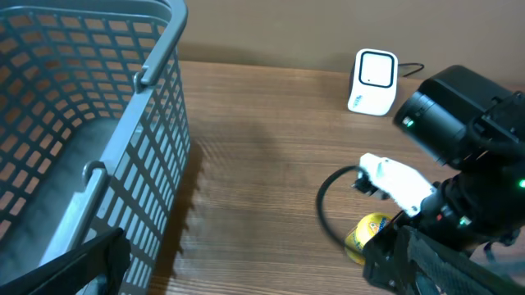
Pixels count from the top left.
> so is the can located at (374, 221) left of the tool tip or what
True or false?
false
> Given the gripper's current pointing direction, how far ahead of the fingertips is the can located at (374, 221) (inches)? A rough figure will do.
8 inches
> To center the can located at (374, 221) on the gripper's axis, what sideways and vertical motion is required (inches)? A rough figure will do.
6 inches right, 7 inches down
